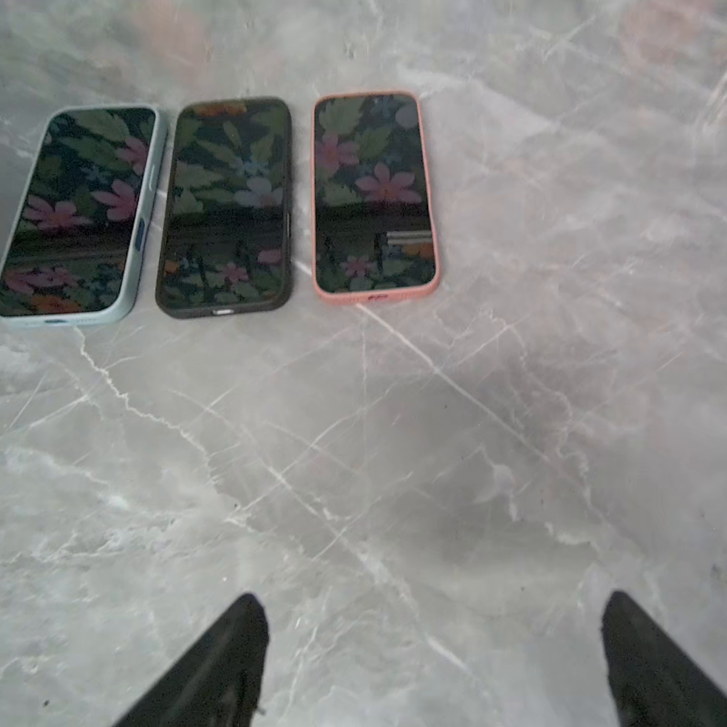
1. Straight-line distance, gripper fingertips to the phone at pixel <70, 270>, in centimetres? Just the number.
27.9
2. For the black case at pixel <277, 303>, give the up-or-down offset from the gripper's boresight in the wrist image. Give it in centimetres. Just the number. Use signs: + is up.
0.7
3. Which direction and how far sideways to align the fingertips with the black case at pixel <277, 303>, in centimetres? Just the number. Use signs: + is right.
-8.2
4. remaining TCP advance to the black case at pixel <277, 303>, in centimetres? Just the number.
17.5
